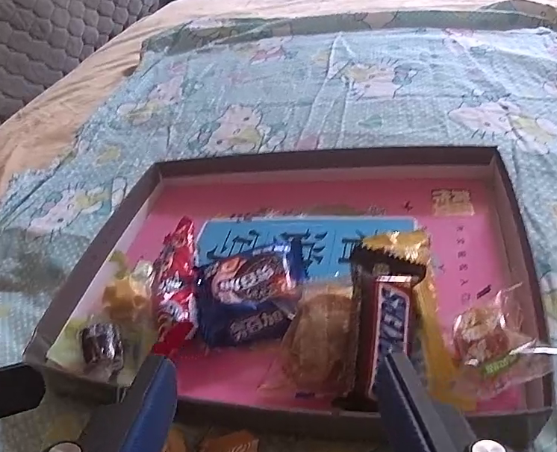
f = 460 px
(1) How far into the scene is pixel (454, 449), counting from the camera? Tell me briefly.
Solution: The distance between the lens and pixel (454, 449) is 2.9 in.
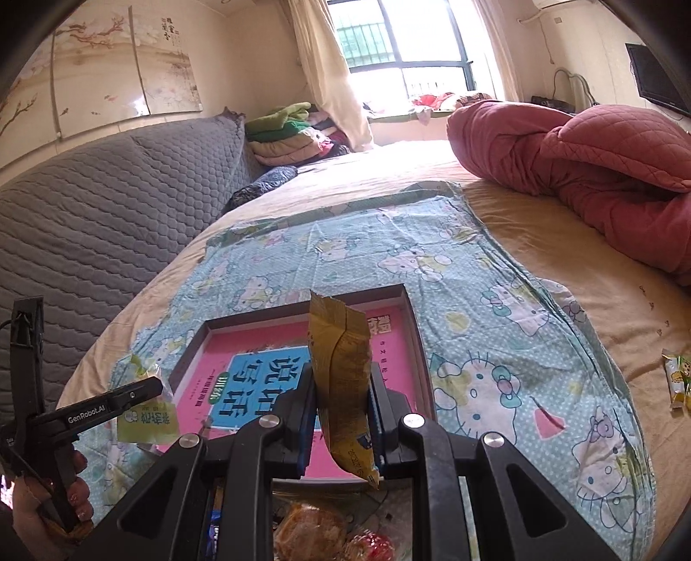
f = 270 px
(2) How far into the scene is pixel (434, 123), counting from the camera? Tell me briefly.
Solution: The distance between the lens and pixel (434, 123) is 86.1 in.
